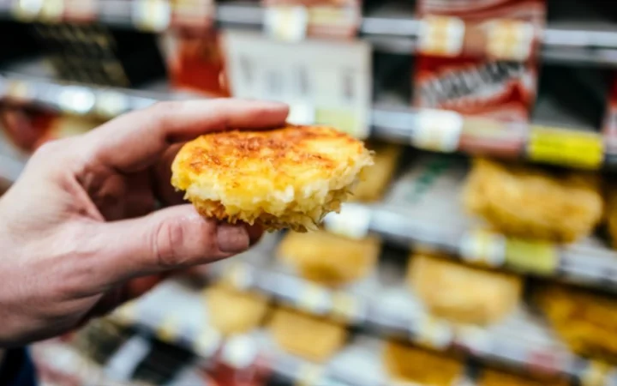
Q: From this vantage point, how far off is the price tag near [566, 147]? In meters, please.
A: 1.059 meters
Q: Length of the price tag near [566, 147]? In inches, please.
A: 3.7 inches
